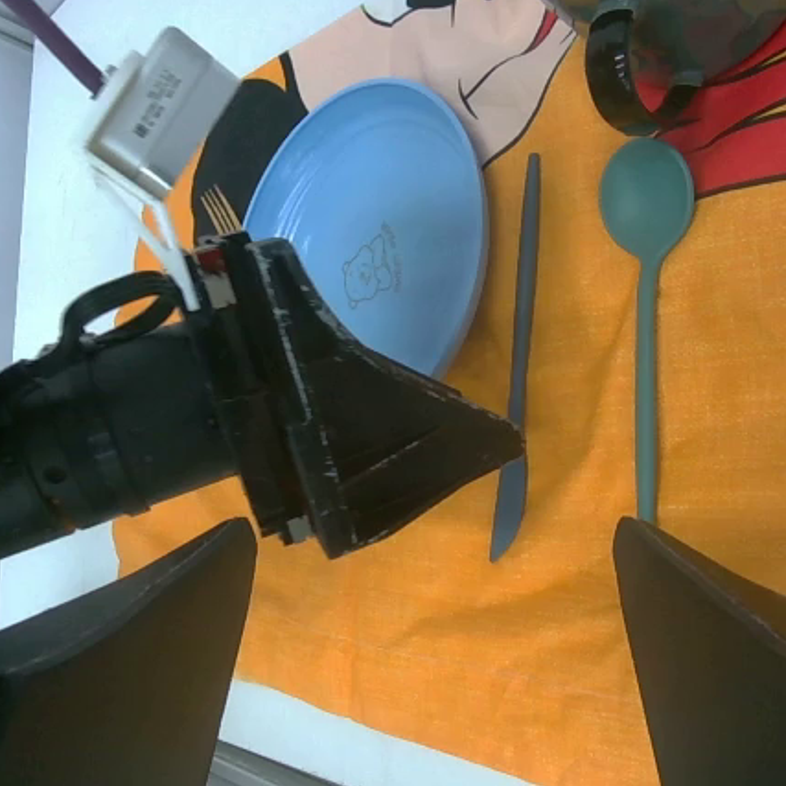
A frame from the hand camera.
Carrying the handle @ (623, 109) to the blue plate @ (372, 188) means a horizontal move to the left in the frame.
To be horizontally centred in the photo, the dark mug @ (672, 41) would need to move left.
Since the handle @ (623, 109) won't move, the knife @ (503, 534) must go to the right in the image to meet it.
